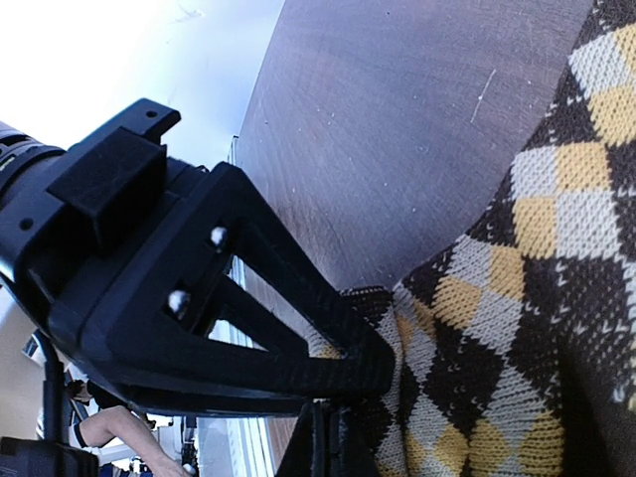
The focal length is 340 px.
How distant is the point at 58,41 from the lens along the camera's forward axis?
1.307 ft

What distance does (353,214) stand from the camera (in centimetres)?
13.8

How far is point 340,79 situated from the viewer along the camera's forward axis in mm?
171

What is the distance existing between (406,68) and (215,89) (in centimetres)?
54.7

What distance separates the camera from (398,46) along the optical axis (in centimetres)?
11.7

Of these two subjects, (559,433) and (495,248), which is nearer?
(559,433)

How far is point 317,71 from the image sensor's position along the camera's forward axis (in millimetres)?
213

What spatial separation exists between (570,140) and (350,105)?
0.120 metres

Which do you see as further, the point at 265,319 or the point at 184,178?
the point at 265,319

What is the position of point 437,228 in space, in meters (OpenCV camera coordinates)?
(0.032, -0.002, 0.090)

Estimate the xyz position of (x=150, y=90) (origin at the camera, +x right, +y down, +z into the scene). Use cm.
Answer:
(-31.7, -26.8, 52.5)

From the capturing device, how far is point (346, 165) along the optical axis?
0.150 meters

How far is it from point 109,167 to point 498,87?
9.6 cm

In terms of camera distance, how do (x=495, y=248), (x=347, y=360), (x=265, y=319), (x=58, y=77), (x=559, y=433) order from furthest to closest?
(x=58, y=77), (x=265, y=319), (x=347, y=360), (x=495, y=248), (x=559, y=433)

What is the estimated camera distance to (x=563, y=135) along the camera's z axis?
1.96 inches

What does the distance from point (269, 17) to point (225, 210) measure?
1.836 ft

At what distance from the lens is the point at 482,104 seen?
0.252ft

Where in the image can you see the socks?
(517, 298)
